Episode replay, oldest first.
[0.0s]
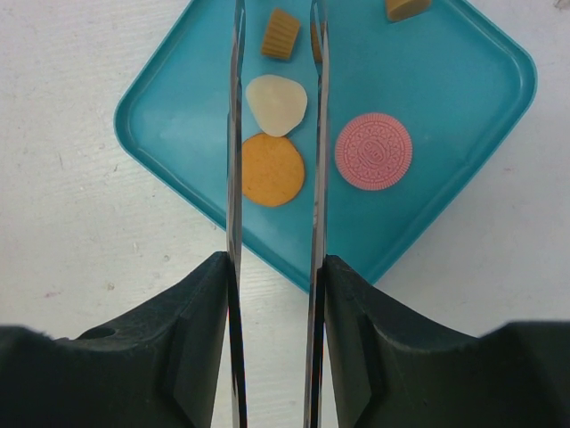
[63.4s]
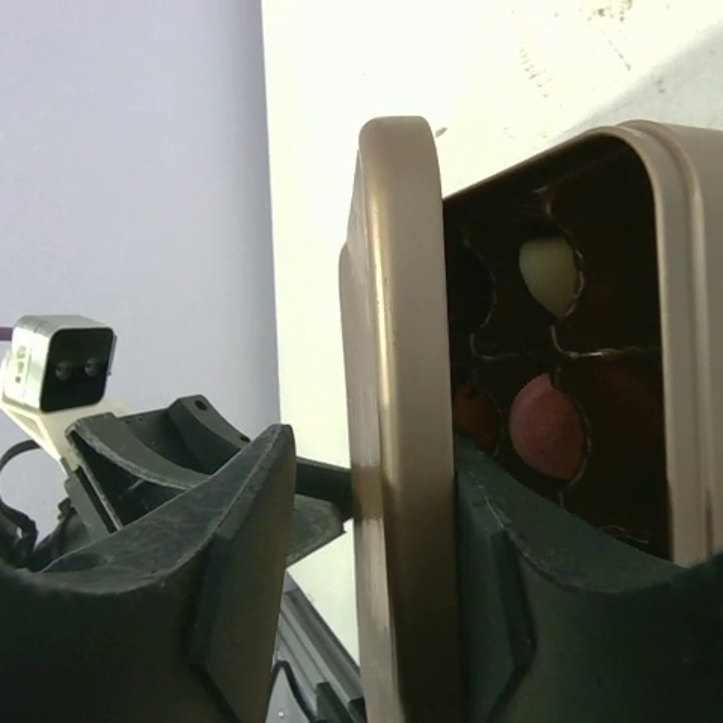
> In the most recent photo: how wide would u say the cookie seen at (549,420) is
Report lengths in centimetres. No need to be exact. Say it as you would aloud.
three centimetres
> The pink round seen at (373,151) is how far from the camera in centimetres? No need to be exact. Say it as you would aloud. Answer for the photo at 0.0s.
twenty-two centimetres
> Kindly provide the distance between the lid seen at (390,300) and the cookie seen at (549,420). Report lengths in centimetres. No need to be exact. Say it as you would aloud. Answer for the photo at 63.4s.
nine centimetres
